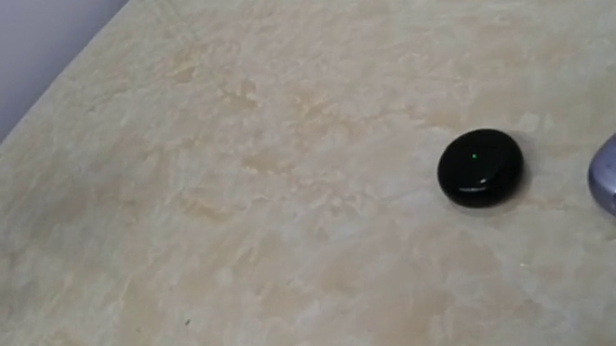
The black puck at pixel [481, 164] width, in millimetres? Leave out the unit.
48
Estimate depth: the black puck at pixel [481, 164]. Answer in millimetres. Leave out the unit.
298
